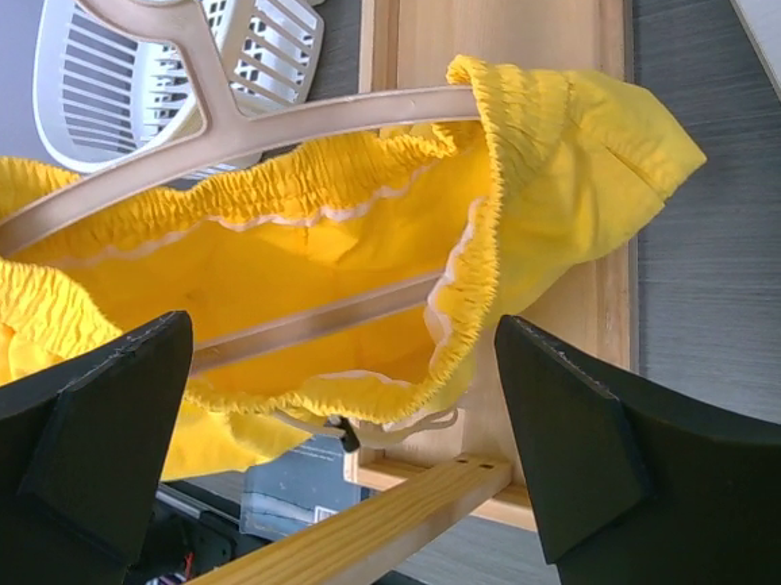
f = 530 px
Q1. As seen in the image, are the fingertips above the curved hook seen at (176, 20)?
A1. No

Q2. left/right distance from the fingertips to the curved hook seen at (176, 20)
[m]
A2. Left 0.068 meters

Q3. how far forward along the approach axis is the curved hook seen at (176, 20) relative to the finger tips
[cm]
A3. About 12.8 centimeters

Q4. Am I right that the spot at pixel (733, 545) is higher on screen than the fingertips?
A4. No

